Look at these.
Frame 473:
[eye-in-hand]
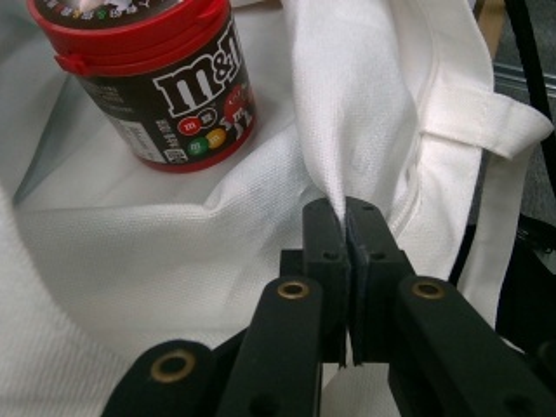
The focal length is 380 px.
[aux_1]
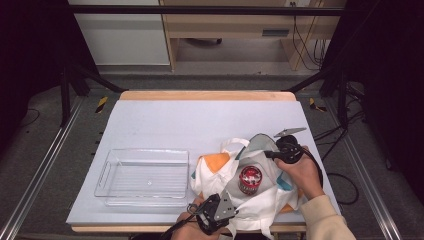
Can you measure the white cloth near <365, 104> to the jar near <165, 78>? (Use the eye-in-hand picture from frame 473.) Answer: 6.8 cm
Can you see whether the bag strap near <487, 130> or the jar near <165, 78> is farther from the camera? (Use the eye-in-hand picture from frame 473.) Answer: the bag strap
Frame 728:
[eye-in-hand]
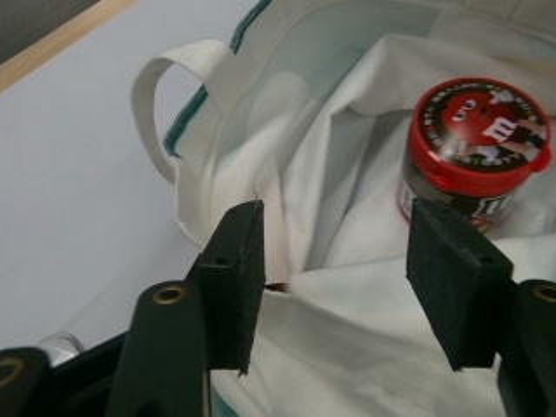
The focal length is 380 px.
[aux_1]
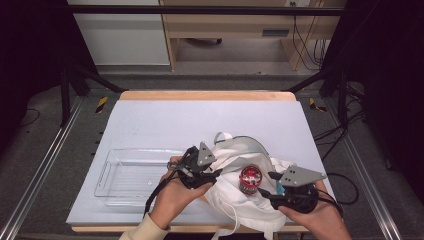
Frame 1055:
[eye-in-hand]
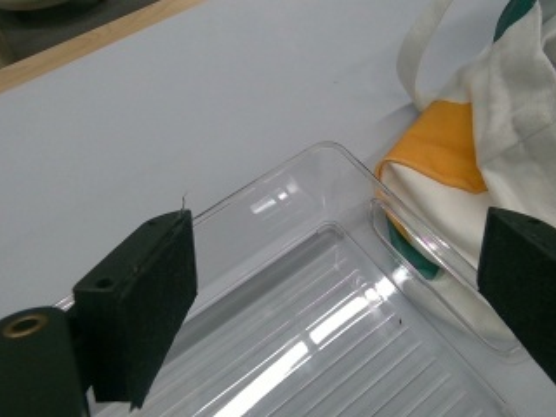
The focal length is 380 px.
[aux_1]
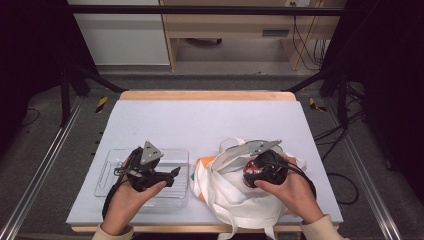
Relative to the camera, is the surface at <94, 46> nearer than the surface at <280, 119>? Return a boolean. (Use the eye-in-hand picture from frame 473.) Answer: true
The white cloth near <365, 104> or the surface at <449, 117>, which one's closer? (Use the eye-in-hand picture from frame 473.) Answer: the white cloth near <365, 104>
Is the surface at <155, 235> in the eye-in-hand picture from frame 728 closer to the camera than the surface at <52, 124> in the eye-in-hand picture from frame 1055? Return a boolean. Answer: true
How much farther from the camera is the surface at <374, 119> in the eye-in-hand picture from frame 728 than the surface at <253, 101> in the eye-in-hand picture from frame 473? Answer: 7.6 cm
